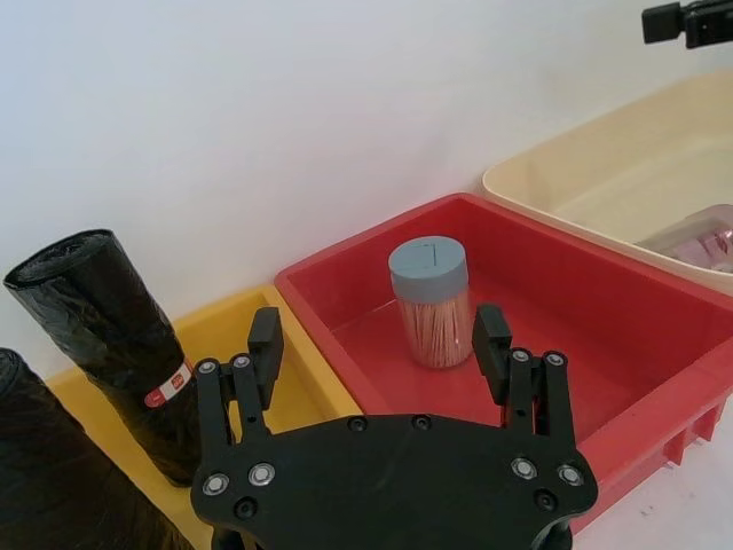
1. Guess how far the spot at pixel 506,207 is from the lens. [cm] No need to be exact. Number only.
36
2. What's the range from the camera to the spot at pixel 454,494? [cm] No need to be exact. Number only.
10
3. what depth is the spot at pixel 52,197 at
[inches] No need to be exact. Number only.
10
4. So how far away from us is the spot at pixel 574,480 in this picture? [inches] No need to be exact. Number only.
4
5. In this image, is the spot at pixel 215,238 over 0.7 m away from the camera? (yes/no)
No
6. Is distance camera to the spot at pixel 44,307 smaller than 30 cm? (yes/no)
Yes
